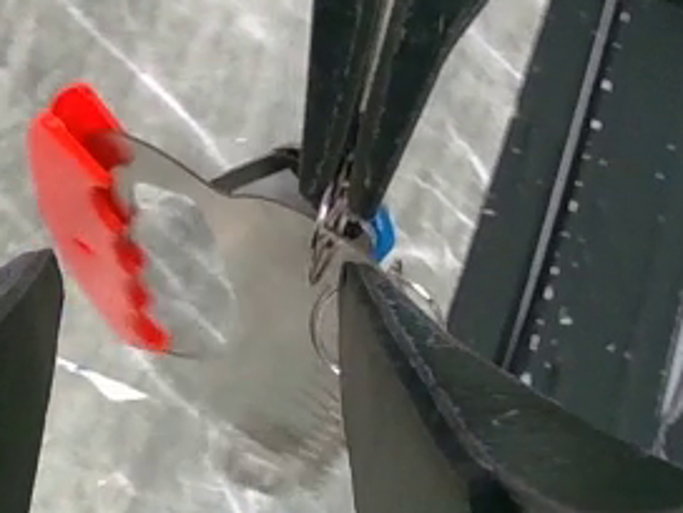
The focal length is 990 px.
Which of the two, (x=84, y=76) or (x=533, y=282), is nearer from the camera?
(x=84, y=76)

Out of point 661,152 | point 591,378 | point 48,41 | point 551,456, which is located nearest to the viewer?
point 551,456

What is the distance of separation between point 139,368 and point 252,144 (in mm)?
103

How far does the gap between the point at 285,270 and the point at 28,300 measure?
0.211ft

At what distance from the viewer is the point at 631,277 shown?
0.444m

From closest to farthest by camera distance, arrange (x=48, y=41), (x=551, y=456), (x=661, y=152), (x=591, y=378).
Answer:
(x=551, y=456), (x=48, y=41), (x=591, y=378), (x=661, y=152)

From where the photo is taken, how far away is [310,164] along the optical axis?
0.152 meters

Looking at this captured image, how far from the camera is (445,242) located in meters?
0.426

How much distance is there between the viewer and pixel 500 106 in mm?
444

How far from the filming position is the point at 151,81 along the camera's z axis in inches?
15.86

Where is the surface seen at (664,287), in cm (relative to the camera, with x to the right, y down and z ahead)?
(13.9, 1.3, 44.6)

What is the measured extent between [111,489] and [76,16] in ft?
0.628

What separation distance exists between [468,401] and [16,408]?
58 mm

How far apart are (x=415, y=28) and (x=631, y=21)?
374 mm

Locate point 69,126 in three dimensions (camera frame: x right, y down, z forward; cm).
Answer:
(-5.4, -2.6, 18.9)

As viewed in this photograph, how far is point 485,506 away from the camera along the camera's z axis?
6.8 cm

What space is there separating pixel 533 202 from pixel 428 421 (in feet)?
1.198

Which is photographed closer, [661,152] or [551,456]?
[551,456]

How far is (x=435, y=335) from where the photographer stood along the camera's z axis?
115 mm

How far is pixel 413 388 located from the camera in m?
0.098

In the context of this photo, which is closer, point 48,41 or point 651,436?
point 48,41

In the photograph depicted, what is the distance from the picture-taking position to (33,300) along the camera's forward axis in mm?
127

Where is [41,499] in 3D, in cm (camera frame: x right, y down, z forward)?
(-11.1, 8.9, 36.2)
